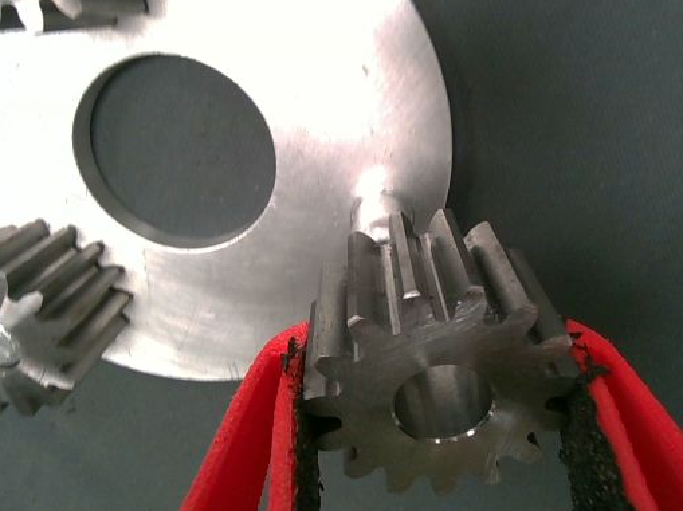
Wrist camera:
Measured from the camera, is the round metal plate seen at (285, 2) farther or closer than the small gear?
farther
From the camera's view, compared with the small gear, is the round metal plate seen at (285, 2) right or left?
left
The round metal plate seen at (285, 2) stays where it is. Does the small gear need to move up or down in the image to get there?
up
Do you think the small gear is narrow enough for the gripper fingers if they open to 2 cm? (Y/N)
N
